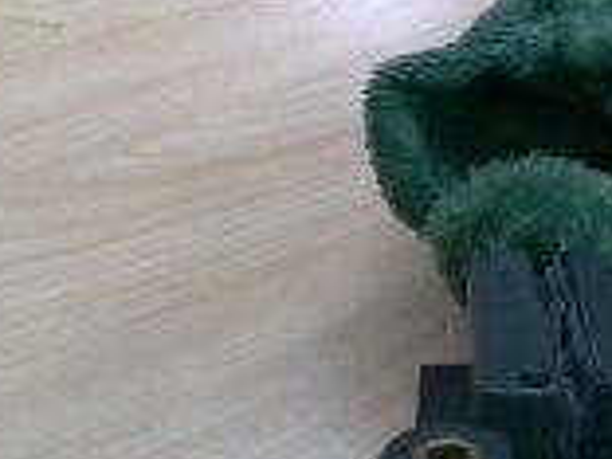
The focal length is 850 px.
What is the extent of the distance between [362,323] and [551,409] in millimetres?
121

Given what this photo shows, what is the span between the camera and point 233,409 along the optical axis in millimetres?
185

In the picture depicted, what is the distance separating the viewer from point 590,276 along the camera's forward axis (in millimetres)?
93

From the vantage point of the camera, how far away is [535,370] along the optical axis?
3.13 inches

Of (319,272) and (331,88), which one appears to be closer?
(319,272)

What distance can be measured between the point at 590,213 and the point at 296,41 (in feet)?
0.498

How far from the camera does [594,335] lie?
8.2 cm

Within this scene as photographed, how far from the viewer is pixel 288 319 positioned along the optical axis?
0.198 meters

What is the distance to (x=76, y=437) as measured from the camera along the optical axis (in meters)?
0.183

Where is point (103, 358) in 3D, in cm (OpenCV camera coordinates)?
(-4.2, 2.8, 19.3)

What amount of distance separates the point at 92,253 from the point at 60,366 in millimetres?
29

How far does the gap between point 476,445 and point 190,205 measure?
152 millimetres

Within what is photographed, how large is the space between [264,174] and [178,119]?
0.093 ft

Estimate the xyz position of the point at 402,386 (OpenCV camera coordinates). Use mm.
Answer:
(22, 35, 187)

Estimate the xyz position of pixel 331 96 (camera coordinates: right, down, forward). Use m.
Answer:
(0.008, -0.036, 0.237)

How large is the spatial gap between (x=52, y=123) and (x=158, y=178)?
32 mm

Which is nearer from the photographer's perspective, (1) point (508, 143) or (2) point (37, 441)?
(1) point (508, 143)

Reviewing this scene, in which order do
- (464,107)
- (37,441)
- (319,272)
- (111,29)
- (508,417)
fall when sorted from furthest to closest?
(111,29)
(319,272)
(37,441)
(464,107)
(508,417)

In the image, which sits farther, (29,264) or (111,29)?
(111,29)

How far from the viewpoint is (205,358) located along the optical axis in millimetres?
192

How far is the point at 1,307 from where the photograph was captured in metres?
0.201

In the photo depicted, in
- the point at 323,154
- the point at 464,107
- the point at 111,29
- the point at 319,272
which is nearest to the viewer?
the point at 464,107

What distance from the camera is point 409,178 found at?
15.0 centimetres
